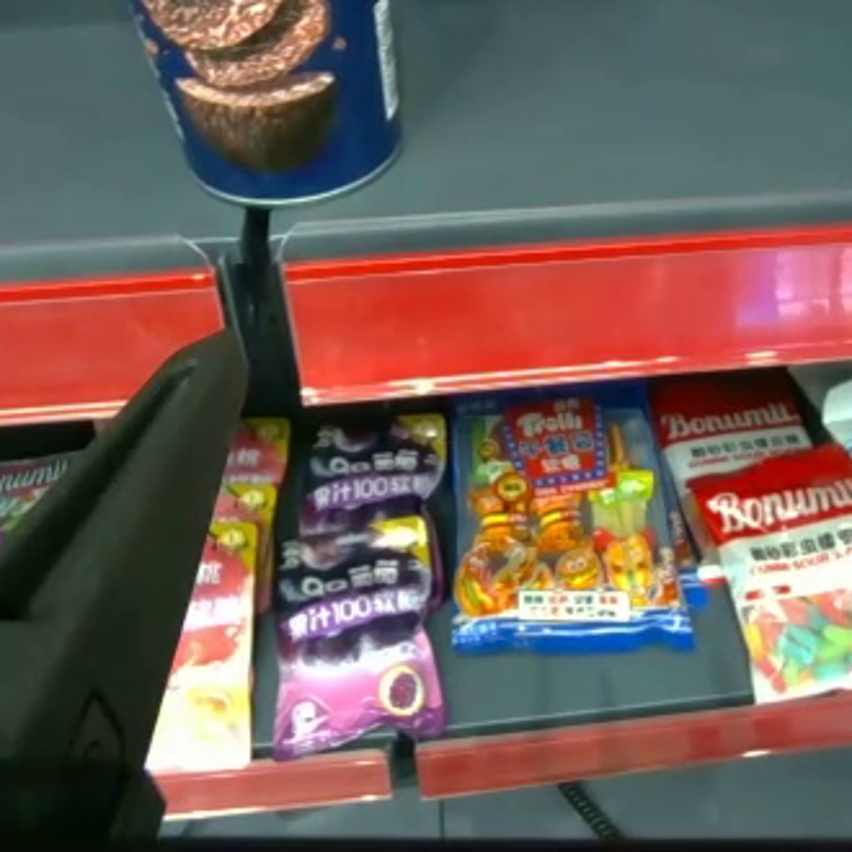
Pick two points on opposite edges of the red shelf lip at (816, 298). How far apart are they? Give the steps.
True size ≈ 3.9 cm
Edges: (811, 229), (821, 360)
Size in the image = sqrt((821 - 811)^2 + (360 - 229)^2) = 131 px
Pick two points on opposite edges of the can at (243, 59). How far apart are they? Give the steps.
True size ≈ 6.2 cm
Edges: (156, 68), (390, 44)
Size in the image = sqrt((390 - 156)^2 + (68 - 44)^2) = 235 px
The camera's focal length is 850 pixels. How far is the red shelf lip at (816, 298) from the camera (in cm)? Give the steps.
Distance from the camera = focal length * true size / size in the image = 850 * 3.9 / 131 = 25.3 cm
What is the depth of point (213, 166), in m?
0.239
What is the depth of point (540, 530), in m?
0.608
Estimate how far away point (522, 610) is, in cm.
57.2
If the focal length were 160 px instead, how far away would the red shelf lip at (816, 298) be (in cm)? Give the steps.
Distance from the camera = focal length * true size / size in the image = 160 * 3.9 / 131 = 4.8 cm
